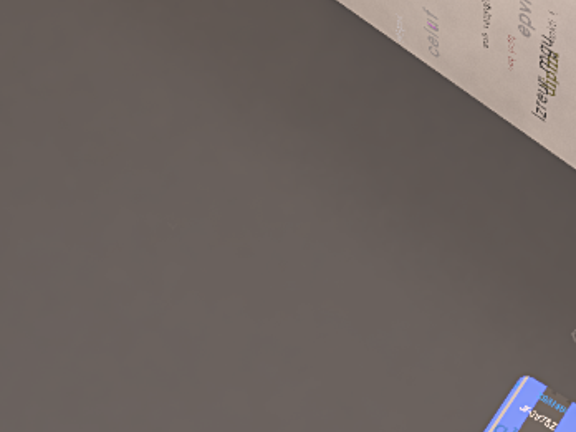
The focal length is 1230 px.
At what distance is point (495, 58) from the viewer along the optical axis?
436 millimetres

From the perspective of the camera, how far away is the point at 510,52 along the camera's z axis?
425mm

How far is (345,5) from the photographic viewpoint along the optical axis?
0.500m

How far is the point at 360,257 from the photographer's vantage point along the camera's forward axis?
436 millimetres

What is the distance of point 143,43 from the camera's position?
50.2 cm

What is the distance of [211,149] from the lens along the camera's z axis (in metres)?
0.470

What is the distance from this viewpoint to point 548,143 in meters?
0.447

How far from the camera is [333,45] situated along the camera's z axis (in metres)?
0.490
